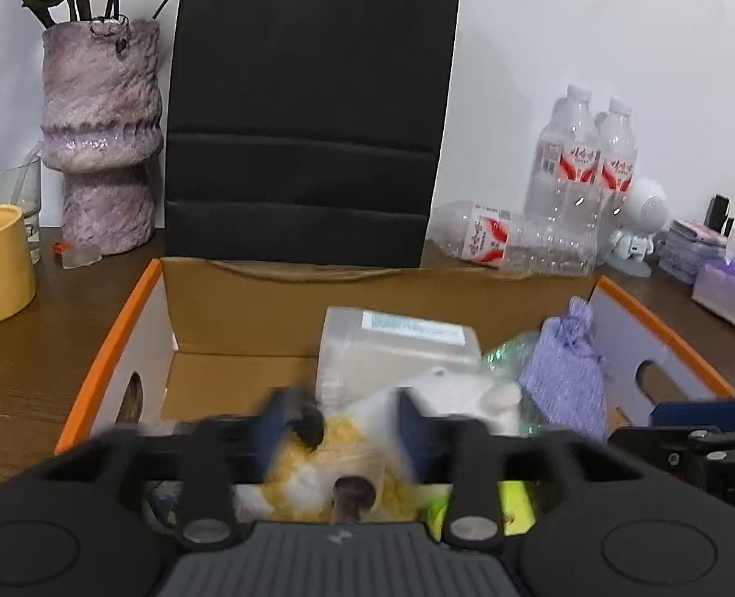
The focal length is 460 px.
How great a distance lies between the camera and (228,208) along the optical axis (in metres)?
0.40

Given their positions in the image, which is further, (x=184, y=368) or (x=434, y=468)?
(x=184, y=368)

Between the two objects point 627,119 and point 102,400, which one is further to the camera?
point 627,119

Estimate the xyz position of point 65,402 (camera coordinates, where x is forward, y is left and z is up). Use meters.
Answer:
(0.234, 0.187, -0.067)

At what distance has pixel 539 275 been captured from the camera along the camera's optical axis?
1.039 feet

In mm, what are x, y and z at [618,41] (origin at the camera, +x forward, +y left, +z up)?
(479, -348, 344)

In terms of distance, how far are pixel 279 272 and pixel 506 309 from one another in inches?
6.47

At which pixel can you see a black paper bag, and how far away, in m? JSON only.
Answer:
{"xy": [309, 102], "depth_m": 0.376}

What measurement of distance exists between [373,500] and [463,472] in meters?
0.07

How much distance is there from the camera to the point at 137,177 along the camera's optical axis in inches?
16.18

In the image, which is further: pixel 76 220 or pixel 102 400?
pixel 76 220

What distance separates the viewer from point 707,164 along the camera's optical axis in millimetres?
584

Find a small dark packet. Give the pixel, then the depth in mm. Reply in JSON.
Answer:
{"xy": [354, 492], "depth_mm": 142}

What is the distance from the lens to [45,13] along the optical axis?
0.925ft

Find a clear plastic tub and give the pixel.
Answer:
(394,347)

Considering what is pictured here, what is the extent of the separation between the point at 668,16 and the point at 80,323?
813 millimetres

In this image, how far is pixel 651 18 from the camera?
462 millimetres

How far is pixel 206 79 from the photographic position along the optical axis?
13.73 inches

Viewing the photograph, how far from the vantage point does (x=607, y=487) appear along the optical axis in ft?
0.22

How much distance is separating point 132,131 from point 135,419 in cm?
30.0

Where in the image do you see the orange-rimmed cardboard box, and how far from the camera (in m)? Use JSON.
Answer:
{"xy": [113, 347], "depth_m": 0.180}
